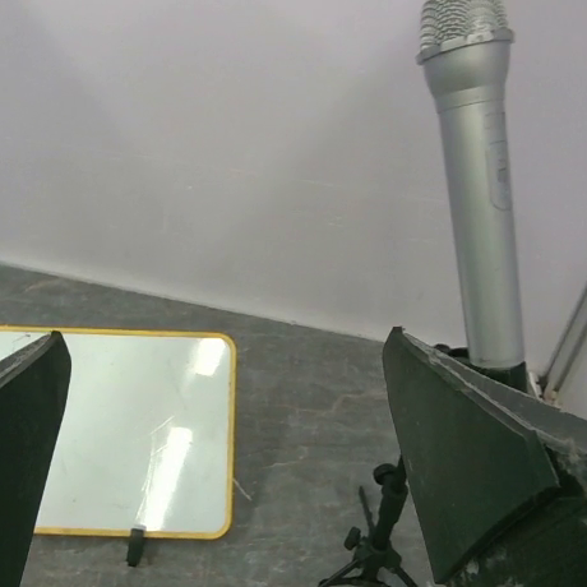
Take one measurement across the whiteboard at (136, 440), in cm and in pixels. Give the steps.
True size ≈ 20.1 cm
Edge pixels: (133, 528), (140, 331)
Size in the image = √((140 − 133)² + (528 − 331)²) = 197 px
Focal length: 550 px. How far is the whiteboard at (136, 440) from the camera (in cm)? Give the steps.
Depth = focal length × true size / size in the image = 550 × 20.1 / 197 = 56.1 cm
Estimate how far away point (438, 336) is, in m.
0.852
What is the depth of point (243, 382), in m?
0.777
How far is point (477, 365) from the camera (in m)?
0.332
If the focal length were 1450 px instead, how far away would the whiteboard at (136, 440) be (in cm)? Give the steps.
Depth = focal length × true size / size in the image = 1450 × 20.1 / 197 = 147.9 cm
